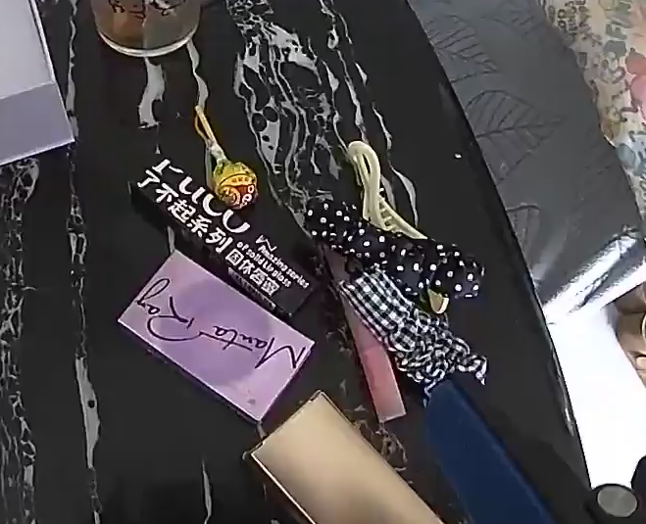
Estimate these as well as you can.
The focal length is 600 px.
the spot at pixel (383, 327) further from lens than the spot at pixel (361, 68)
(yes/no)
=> No
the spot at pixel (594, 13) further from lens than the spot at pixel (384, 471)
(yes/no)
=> Yes
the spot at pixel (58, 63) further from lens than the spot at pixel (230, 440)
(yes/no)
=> Yes
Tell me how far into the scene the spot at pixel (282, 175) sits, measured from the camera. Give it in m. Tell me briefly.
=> Around 0.364 meters.
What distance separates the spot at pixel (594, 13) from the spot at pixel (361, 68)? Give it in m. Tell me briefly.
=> Best guess: 0.189 meters.
